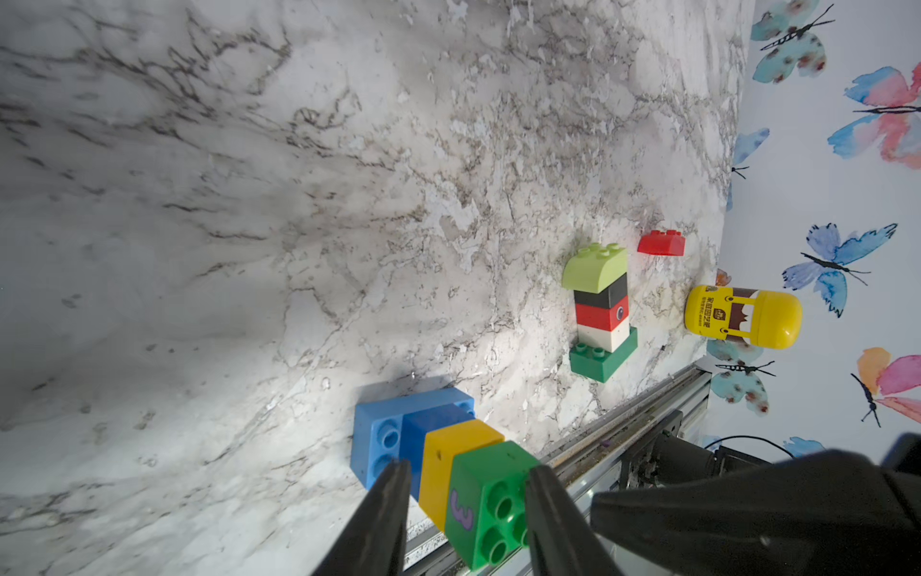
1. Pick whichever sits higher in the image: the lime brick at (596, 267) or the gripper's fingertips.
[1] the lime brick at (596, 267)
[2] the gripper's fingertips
[1]
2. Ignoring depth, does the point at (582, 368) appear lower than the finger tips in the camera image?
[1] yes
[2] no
[2]
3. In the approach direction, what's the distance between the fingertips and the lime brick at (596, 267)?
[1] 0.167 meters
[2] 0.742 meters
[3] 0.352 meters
[1]
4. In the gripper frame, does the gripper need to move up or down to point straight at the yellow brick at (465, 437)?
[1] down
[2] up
[1]
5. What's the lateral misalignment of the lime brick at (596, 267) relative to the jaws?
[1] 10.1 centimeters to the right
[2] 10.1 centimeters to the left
[1]
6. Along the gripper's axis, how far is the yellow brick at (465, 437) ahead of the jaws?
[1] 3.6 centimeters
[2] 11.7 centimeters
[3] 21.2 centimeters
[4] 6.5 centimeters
[1]
